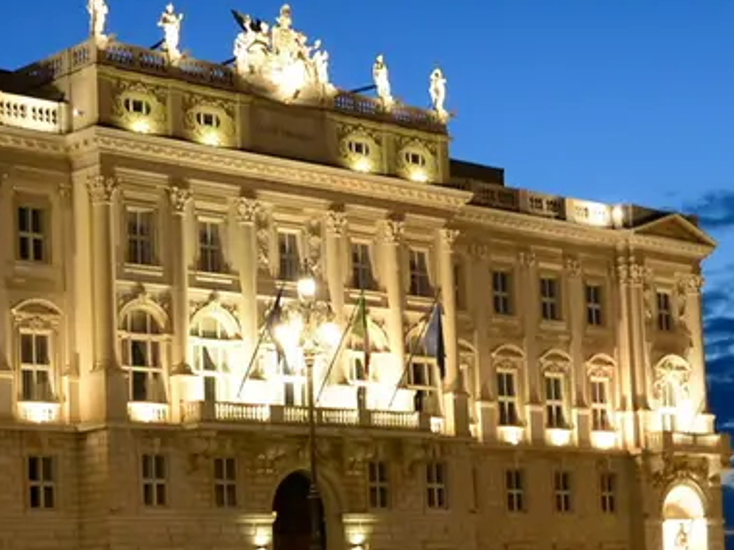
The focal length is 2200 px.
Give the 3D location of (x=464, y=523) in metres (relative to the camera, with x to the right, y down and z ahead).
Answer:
(3.05, 7.82, 69.39)

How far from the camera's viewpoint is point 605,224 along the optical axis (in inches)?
3167

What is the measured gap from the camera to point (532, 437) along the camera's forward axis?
75.4 metres

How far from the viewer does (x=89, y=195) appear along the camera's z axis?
198ft

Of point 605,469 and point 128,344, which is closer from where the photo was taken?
point 128,344

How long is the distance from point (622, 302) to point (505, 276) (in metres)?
6.17

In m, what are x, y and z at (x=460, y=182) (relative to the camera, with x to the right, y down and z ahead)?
(3.14, -3.12, 74.45)

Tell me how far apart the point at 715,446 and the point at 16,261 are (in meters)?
31.9

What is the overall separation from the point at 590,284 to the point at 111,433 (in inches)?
1011

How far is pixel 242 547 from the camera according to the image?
204 ft

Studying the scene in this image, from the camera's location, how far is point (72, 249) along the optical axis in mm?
60316

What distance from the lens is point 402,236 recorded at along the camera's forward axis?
69.0 metres

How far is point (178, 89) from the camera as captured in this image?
206 ft

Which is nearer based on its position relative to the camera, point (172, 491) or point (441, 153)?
point (172, 491)

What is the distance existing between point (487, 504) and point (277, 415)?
1322 centimetres

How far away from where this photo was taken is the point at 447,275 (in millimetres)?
70762

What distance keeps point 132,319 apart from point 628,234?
25.5 metres

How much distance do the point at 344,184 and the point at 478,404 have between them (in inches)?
407

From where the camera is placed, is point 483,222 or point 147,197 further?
point 483,222

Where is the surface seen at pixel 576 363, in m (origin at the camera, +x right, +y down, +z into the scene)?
(7.32, 3.11, 77.81)

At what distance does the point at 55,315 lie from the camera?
59746mm
